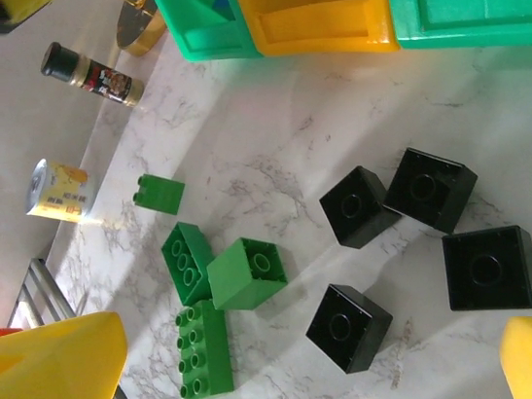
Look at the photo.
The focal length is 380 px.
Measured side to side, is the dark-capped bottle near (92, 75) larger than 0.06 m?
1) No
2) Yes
1
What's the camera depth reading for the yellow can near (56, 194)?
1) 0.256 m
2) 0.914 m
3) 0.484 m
3
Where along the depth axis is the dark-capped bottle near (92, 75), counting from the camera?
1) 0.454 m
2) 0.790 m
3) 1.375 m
1
